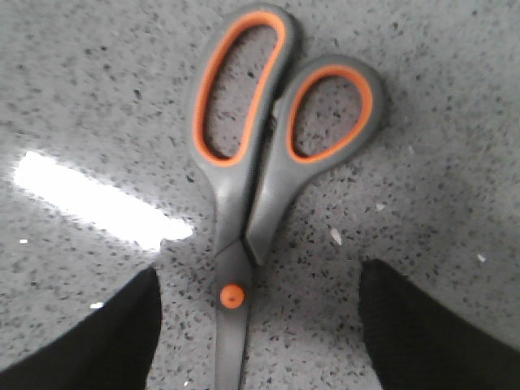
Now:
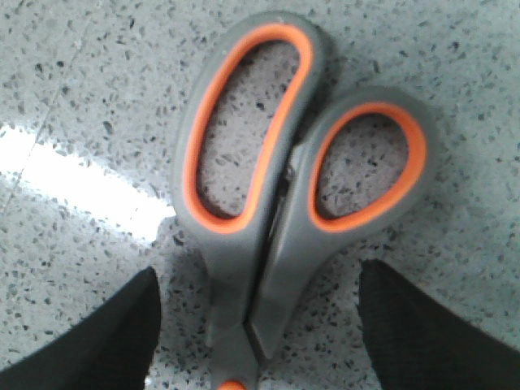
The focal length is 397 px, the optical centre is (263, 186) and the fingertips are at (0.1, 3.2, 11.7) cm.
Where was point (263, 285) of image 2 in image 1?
[254, 208]
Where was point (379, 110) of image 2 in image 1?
[339, 72]
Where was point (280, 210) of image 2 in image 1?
[266, 151]
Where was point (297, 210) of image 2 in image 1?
[279, 148]
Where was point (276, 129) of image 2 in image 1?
[261, 86]
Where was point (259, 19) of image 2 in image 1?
[247, 9]
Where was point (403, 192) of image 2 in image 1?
[358, 131]
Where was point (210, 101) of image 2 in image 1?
[212, 70]
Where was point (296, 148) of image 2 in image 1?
[277, 101]
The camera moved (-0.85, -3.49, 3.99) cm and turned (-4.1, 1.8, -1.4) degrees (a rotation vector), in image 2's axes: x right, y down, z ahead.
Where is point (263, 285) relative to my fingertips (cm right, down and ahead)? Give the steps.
Same point in image 1: (254, 208)
Lens distortion: small
Corrected for the turn = (254, 208) rotated by (4.1, -1.8, 1.4) degrees = (241, 179)
Shift in y = 179 − 285 = -106 px
Pixels from centre = 179 − 186 = -7 px
Depth = (focal length × move down − pixels from centre × move ahead) ÷ shift = (397 × (-3.49) − (-7) × 3.99) ÷ (-106) = (-1385.53 − (-27.93)) ÷ (-106) = -1357.6 ÷ (-106) = 12.8 cm
Right of the camera = (x − centre x) × depth ÷ focal length = (263 − 263) × 12.8 ÷ 397 = 0.0 cm
Down from the camera = (y − centre y) × depth ÷ focal length = (285 − 186) × 12.8 ÷ 397 = 3.2 cm
From the fingertips = (right, down, depth) − fingertips = (0.0, 3.2, 12.8) − (0.1, 3.2, 11.7) = (-0.1, 0.0, 1.1) cm
If I closed now, would that point be between the fingertips? maybe
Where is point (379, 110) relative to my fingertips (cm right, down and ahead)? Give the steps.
Same point in image 1: (339, 72)
Lens distortion: small
Corrected for the turn = (339, 72) rotated by (4.1, -1.8, 1.4) degrees = (331, 43)
Shift in y = 43 − 110 = -67 px
Pixels from centre = 43 − 186 = -143 px
Depth = (focal length × move down − pixels from centre × move ahead) ÷ shift = (397 × (-3.49) − (-143) × 3.99) ÷ (-67) = (-1385.53 − (-570.57)) ÷ (-67) = -814.96 ÷ (-67) = 12.2 cm
Right of the camera = (x − centre x) × depth ÷ focal length = (379 − 263) × 12.2 ÷ 397 = 3.6 cm
Down from the camera = (y − centre y) × depth ÷ focal length = (110 − 186) × 12.2 ÷ 397 = -2.3 cm
From the fingertips = (right, down, depth) − fingertips = (3.6, -2.3, 12.2) − (0.1, 3.2, 11.7) = (3.5, -5.5, 0.5) cm
If I closed now, would that point be between the fingertips? no
